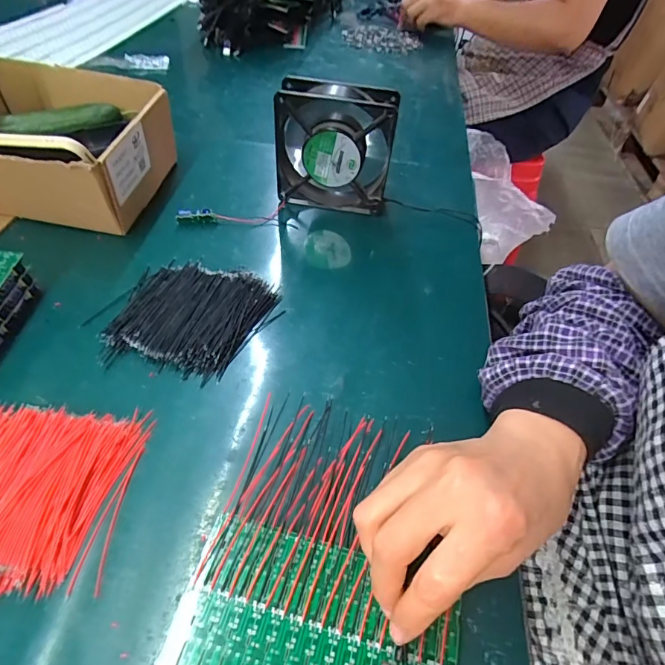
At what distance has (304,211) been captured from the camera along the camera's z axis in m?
0.505

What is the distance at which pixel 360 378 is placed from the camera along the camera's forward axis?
35.1 centimetres

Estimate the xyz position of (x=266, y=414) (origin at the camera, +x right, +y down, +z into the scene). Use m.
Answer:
(-0.051, 0.063, 0.326)

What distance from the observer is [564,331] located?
30.8cm

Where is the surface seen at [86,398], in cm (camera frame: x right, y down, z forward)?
(-18.7, 5.0, 32.2)

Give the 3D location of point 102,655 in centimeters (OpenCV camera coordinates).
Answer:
(-12.4, 17.5, 22.4)

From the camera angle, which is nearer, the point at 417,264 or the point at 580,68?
the point at 417,264

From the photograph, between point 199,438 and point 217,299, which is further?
point 217,299

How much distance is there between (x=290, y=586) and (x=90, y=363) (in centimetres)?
23.4

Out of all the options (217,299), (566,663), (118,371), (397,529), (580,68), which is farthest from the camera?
(580,68)

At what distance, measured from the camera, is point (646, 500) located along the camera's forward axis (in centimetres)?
22.5

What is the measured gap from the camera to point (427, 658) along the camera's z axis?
0.221 meters

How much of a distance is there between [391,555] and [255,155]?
0.503 m

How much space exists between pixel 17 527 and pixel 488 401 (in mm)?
320

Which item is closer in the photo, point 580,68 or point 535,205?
point 535,205

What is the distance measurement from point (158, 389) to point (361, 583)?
8.08 inches

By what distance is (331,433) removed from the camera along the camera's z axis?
31.9 cm

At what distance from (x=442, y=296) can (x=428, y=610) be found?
0.919ft

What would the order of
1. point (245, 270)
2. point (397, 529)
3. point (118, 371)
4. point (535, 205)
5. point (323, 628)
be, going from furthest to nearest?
point (535, 205)
point (245, 270)
point (118, 371)
point (323, 628)
point (397, 529)

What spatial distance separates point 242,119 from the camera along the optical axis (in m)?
0.610

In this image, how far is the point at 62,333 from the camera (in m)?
0.364

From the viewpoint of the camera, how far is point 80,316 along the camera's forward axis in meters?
0.376

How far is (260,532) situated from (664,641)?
0.215 metres
